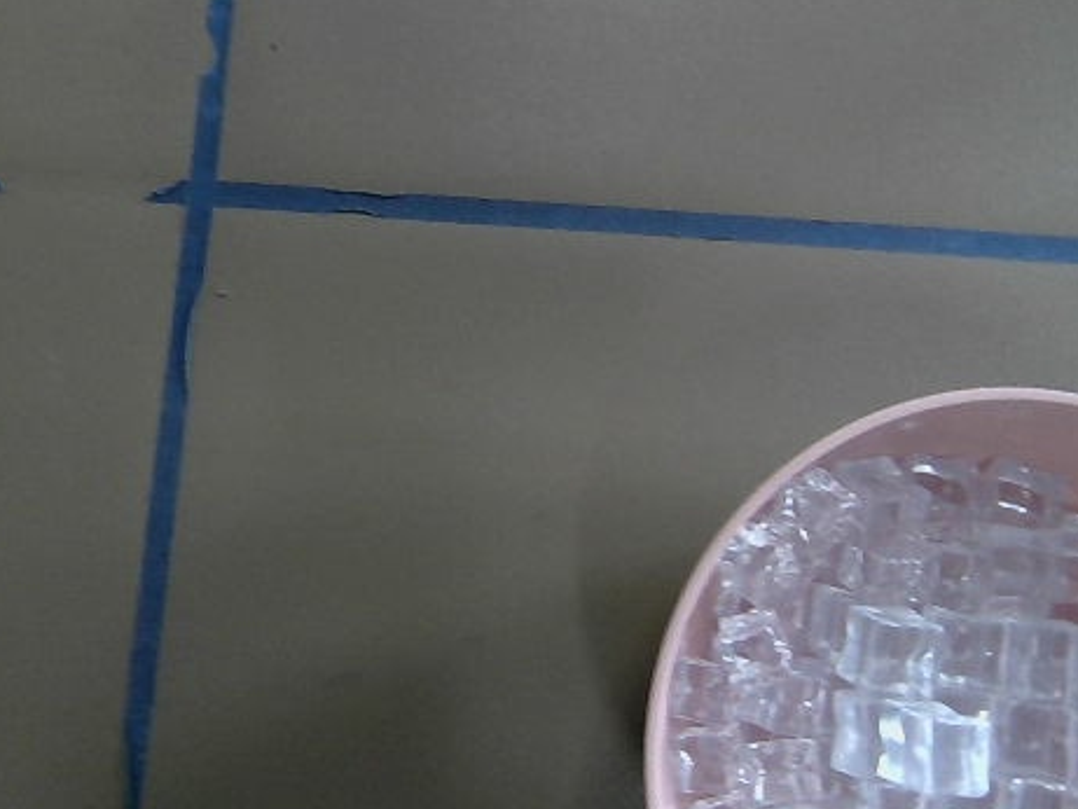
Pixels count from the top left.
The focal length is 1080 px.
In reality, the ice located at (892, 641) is 2.6 cm wide.
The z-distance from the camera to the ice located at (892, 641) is 33.0 cm.
